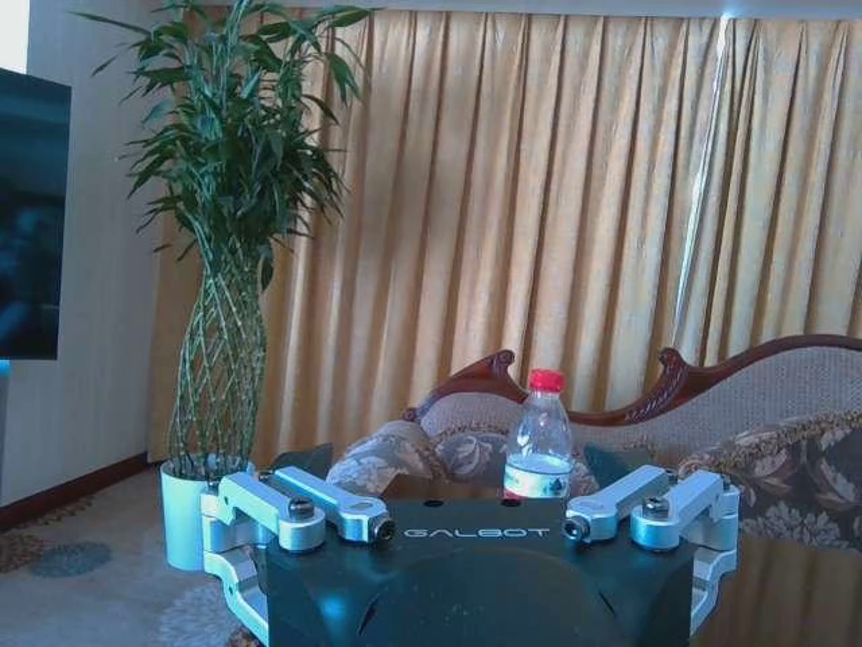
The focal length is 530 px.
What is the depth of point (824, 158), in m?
2.220
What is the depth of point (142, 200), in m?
2.470
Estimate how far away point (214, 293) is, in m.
1.886
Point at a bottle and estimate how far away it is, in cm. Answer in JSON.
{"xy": [539, 442], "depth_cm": 49.7}
